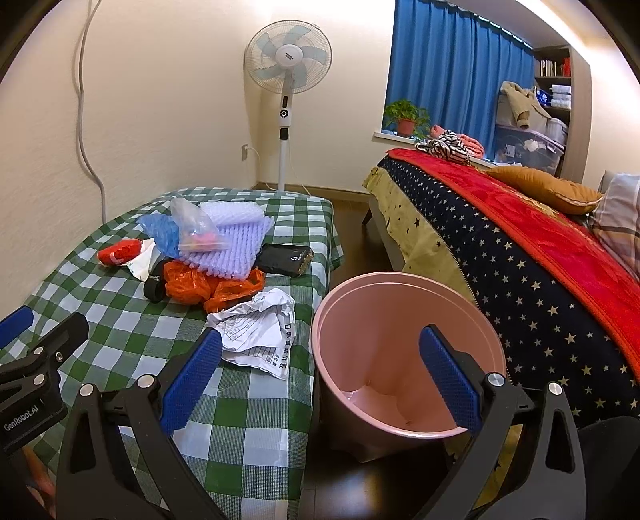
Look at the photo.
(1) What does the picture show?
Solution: A bedroom with a green checked table holding assorted items, an empty pink bin, a standing fan and a bed, with black and blue gripper jaws in the foreground.
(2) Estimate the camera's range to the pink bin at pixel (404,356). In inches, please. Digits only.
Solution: 15.9
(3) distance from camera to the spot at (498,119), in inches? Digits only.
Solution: 62.7
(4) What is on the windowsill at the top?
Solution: It is a green plant in a pot.
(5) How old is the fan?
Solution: Can't tell from the photo.
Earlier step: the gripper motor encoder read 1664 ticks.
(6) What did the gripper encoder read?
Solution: 1664 ticks.
